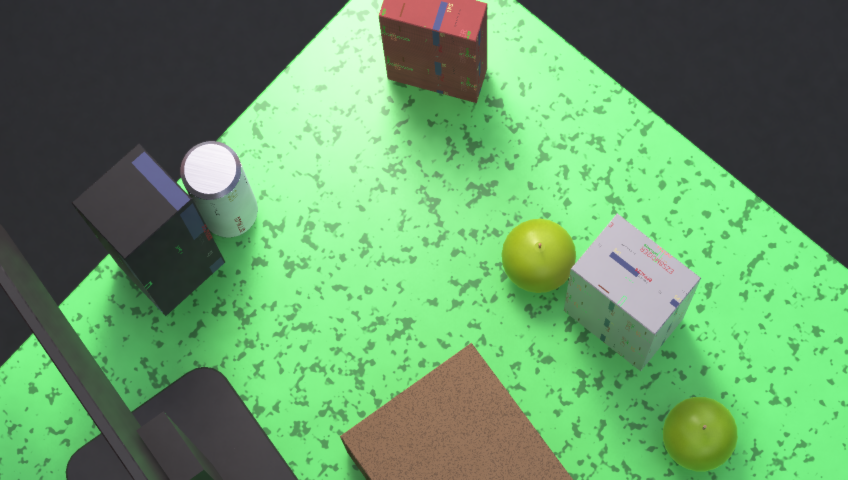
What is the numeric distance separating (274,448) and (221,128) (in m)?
1.132

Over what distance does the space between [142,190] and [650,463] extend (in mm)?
515

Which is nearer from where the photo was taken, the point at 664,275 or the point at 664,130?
the point at 664,275

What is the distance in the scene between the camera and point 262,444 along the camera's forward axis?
173.9cm

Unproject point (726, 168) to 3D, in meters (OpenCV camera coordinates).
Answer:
(0.431, -0.102, 2.764)

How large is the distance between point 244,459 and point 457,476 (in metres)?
0.211

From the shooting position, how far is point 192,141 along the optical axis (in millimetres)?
2800

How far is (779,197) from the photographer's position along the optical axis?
2.751 m

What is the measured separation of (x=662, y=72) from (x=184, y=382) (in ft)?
4.087

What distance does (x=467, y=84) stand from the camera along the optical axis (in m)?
1.782

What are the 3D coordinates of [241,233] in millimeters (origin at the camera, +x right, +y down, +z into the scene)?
(-169, -6, 1793)

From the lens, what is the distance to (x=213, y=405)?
1.750m

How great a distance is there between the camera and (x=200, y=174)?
1.677 meters

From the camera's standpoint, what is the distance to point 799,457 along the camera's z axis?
5.680 feet

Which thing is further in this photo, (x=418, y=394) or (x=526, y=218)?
(x=526, y=218)

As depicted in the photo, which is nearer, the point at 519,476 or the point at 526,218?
the point at 519,476

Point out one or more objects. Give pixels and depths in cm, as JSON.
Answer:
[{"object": "can", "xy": [219, 188], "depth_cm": 167.3}]

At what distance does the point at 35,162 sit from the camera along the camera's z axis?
9.183 feet
